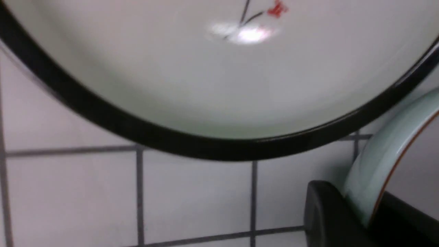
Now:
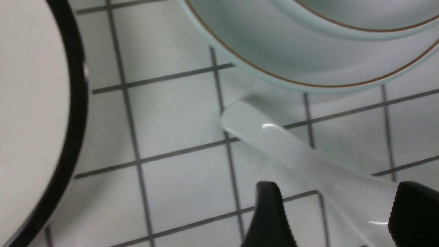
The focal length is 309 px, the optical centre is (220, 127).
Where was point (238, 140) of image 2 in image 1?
out of view
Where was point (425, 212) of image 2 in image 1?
on the gripper
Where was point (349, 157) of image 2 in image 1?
out of view
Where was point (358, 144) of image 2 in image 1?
out of view
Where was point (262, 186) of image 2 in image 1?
on the gripper
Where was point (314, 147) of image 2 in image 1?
out of view
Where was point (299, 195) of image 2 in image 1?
out of view
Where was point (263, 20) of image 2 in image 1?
out of view
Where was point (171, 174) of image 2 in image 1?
out of view
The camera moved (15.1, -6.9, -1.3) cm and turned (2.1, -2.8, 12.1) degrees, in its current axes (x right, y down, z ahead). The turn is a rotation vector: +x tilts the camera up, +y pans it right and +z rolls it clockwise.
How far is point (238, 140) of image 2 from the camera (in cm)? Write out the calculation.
In image 1: out of view, so can't triangulate
Depth by eye ≈ 16.4 cm
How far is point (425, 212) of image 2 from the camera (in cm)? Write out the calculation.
In image 1: it moves with the camera, so can't triangulate
Depth by eye ≈ 10.0 cm
